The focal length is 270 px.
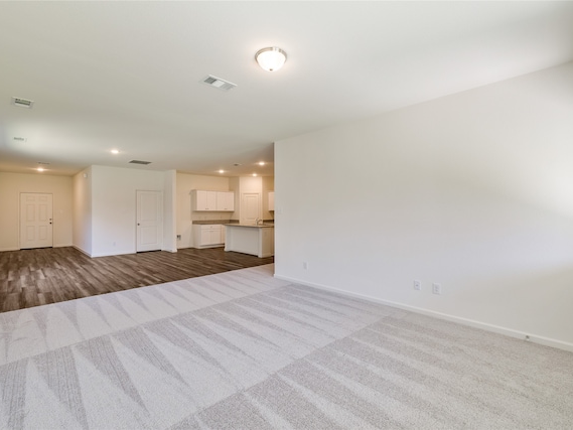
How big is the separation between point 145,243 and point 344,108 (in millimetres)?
7575

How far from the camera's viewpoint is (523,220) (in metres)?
2.77

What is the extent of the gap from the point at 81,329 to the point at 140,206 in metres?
6.19

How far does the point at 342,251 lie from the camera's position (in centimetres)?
417

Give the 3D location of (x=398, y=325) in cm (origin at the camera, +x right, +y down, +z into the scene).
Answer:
(124, 123, 305)

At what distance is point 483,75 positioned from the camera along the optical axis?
8.94 feet

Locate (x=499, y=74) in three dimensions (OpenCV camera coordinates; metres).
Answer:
(2.08, -1.38, 2.71)

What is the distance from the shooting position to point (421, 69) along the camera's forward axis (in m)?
2.59

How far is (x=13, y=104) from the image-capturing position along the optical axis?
122 inches

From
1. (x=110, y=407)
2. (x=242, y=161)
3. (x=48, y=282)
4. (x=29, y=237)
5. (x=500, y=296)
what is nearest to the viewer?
(x=110, y=407)

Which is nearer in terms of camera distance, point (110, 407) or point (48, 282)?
point (110, 407)

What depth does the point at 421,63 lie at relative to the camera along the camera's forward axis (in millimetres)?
2480

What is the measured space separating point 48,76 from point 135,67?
90cm

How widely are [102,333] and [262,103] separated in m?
3.09

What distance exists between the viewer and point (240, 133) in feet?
14.9

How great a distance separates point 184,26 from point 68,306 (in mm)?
3714

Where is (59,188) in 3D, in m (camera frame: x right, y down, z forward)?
(-8.03, -0.93, 9.28)

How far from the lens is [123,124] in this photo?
3.94 m

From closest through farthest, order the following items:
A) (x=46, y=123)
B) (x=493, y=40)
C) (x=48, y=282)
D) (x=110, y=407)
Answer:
1. (x=110, y=407)
2. (x=493, y=40)
3. (x=46, y=123)
4. (x=48, y=282)

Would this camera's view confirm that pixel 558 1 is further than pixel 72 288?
No

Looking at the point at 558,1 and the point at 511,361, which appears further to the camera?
the point at 511,361

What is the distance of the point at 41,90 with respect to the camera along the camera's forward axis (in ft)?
9.12

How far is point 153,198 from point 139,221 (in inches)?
32.7
